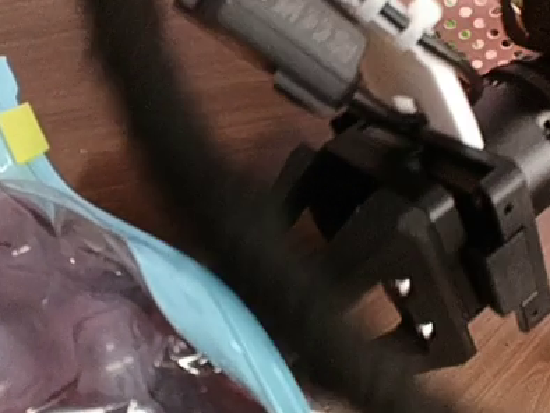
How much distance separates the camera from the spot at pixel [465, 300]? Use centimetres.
13 cm
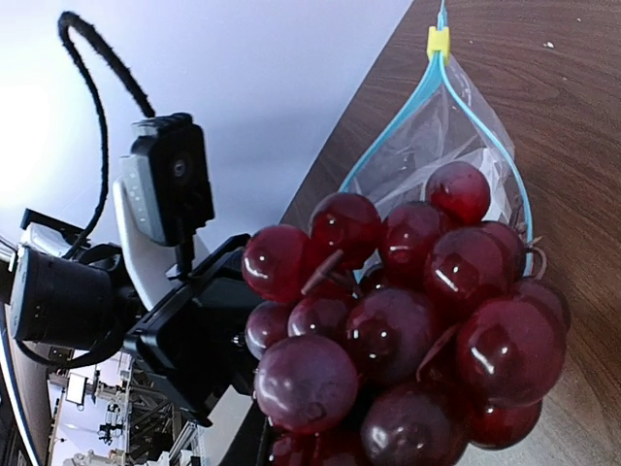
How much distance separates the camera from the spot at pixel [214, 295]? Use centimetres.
14 cm
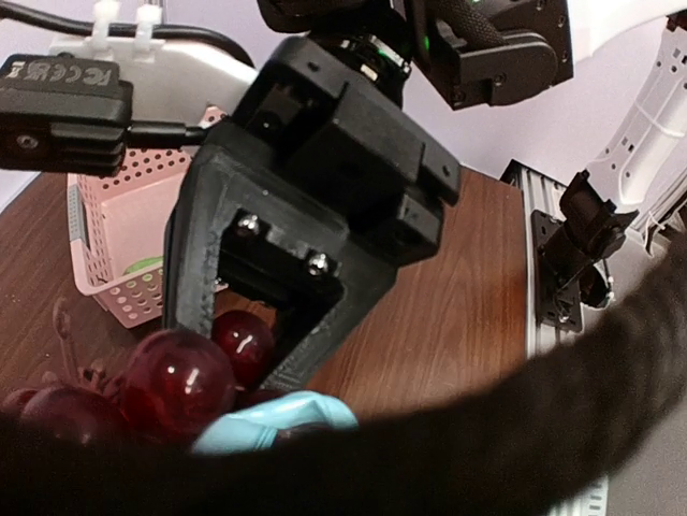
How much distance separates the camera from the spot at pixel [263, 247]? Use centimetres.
9 cm
